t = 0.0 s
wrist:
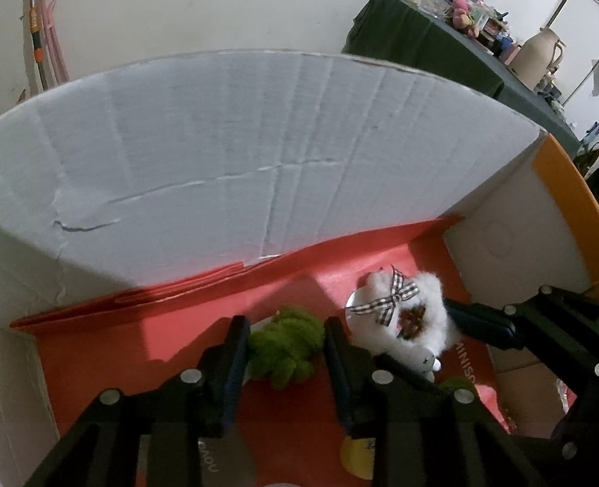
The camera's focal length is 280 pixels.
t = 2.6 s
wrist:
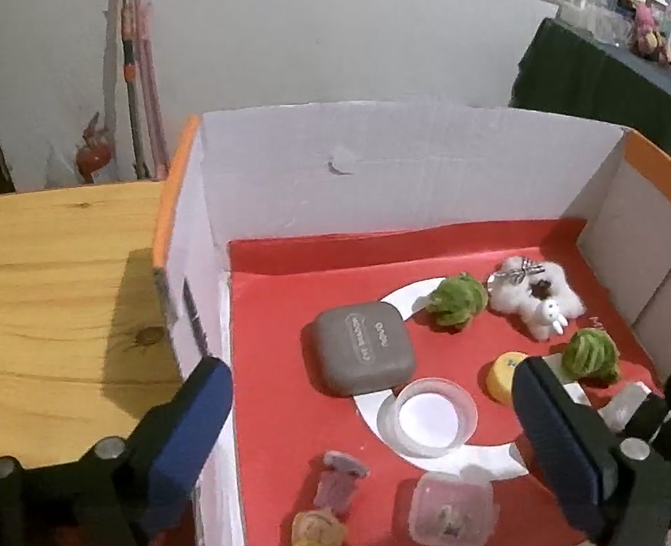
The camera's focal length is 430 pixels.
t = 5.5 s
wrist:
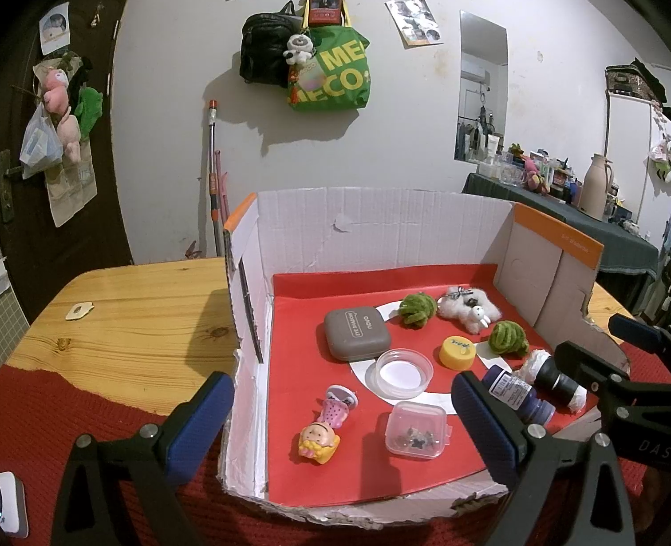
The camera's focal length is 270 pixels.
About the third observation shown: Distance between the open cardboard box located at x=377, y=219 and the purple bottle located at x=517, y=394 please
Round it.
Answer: 19 centimeters
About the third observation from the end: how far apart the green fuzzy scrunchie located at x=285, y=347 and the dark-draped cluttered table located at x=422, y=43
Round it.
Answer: 98 centimeters
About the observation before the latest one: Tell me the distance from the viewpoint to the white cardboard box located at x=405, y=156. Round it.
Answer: 23 centimeters
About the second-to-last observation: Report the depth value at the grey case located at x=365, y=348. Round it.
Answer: 21 centimeters
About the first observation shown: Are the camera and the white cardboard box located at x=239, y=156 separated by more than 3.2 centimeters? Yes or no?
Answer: yes
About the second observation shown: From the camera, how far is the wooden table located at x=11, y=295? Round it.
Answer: 25 centimeters
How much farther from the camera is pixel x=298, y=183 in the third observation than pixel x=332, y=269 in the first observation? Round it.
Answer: 105 centimeters
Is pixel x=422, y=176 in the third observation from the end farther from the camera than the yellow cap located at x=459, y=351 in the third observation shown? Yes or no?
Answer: no
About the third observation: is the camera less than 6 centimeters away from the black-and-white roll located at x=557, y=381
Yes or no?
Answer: no
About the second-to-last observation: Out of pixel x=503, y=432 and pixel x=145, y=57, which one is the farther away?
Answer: pixel x=145, y=57
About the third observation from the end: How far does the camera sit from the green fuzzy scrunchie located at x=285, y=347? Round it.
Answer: 10 centimeters
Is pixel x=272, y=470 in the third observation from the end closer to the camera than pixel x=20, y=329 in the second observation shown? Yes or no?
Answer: yes
